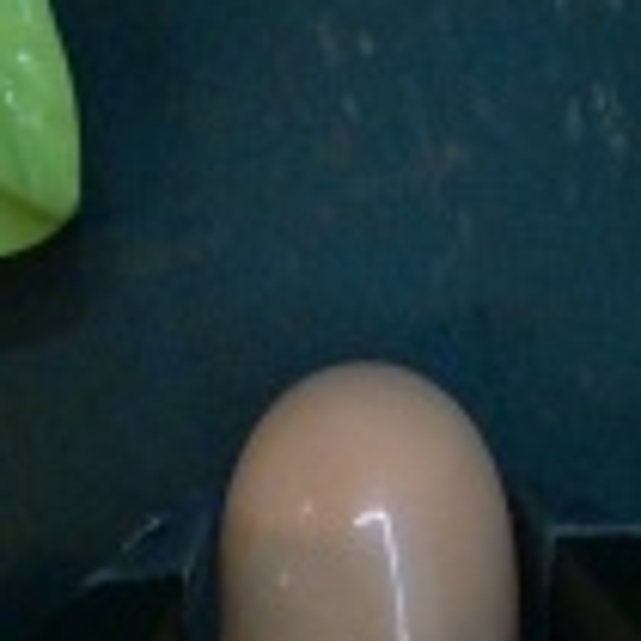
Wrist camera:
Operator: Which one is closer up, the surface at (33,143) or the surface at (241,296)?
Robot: The surface at (33,143).
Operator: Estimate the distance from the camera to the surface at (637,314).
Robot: Roughly 6.1 inches.
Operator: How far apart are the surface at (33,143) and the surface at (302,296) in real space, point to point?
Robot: Roughly 1.8 inches.
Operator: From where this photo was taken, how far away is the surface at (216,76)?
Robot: Roughly 6.2 inches.
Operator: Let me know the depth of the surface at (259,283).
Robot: Roughly 6.1 inches.
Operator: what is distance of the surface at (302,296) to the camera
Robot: Roughly 6.1 inches.
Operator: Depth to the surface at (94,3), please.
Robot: Roughly 6.2 inches.
